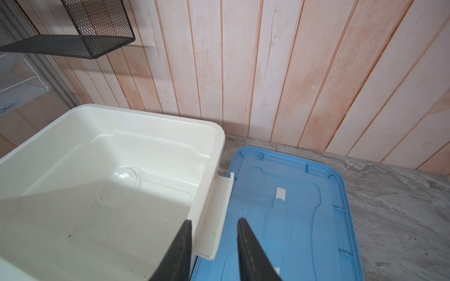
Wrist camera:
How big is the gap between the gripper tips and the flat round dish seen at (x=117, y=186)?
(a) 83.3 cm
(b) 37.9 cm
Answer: b
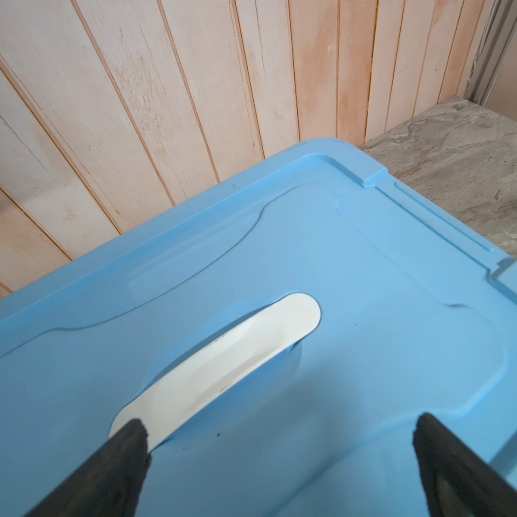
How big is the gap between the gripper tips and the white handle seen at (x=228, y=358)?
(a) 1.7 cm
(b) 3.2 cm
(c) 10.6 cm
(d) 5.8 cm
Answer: d
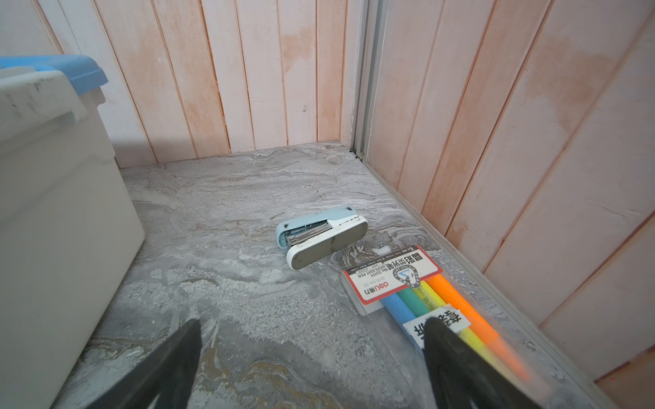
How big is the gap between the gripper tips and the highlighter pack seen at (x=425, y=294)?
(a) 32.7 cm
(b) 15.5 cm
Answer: b
